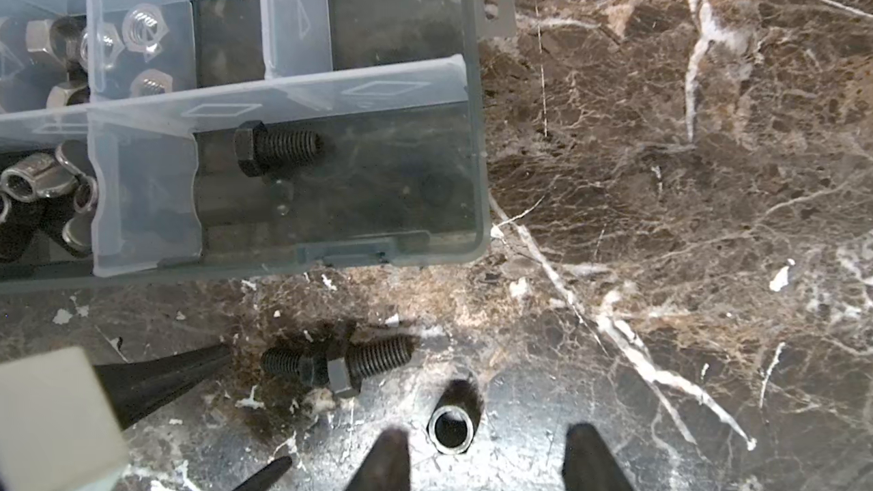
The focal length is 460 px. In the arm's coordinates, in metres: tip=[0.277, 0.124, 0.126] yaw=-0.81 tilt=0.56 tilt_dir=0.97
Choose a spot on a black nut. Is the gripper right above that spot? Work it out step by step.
Black nut: pixel (452, 426)
Where the gripper would land: (521, 331)
Gap right in the picture: about -0.030 m
Gap up in the picture: about -0.039 m
Picture right, in the arm's axes = (cos(yaw), sin(yaw)) = (cos(-0.81), sin(-0.81)) = (0.689, -0.724)
Picture up, in the arm's axes = (-sin(yaw), cos(yaw)) = (0.724, 0.689)
Move = gap right * picture right + gap up * picture up = -0.030 * (0.689, -0.724) + (-0.039) * (0.724, 0.689) = (-0.049, -0.005) m
New position = tip + move = (0.277, 0.124) + (-0.049, -0.005) = (0.228, 0.119) m
Distance to move = sqrt((-0.049)^2 + (-0.005)^2) = 0.049 m
Lined up (within 0.02 m)? 0.049 >= 0.02, so no
